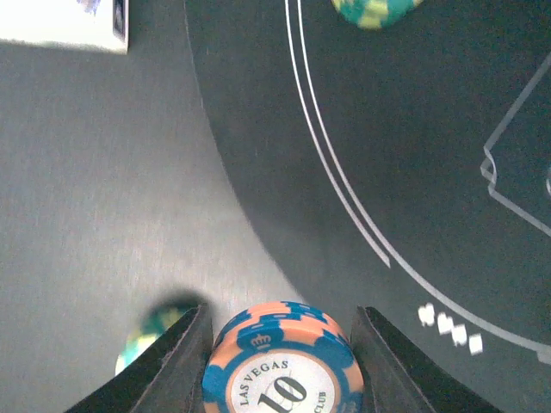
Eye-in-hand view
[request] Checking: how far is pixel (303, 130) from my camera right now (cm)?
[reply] 15.8
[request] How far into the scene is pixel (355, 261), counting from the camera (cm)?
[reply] 16.9
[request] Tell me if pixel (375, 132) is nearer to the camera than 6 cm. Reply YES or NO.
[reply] NO
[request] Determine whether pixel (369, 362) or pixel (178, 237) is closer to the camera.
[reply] pixel (369, 362)
